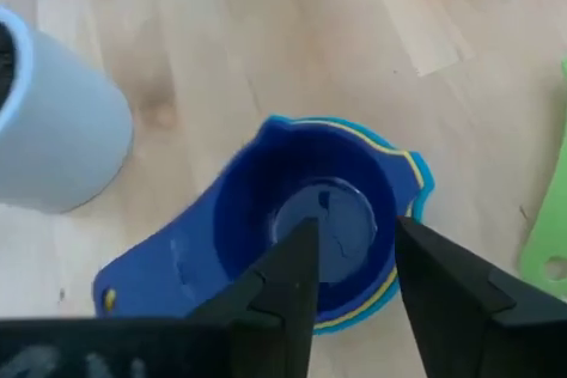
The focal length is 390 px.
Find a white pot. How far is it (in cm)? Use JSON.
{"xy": [42, 160], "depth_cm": 19.2}
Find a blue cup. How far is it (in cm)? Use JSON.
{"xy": [318, 168], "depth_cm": 16.9}
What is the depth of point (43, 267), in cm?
22.5
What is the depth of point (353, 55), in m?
0.23
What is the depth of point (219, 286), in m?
0.14
